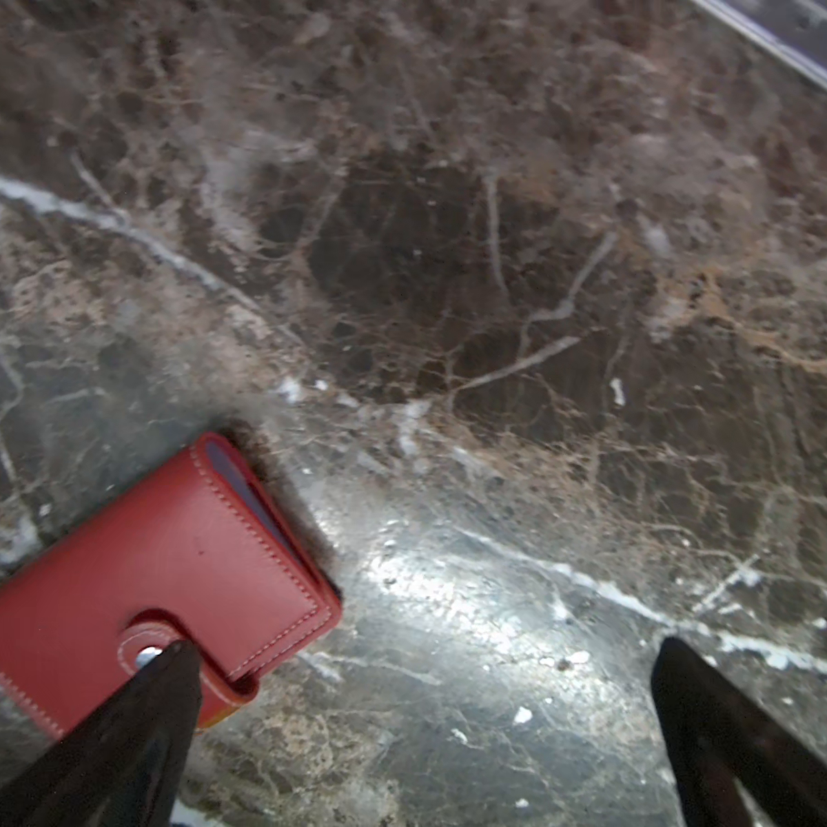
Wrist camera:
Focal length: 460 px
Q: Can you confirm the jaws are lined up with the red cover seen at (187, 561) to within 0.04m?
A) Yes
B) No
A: B)
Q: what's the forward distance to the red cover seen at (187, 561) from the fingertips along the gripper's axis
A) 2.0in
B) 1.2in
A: A)
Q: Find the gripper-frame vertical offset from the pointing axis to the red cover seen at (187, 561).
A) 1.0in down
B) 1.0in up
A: A)
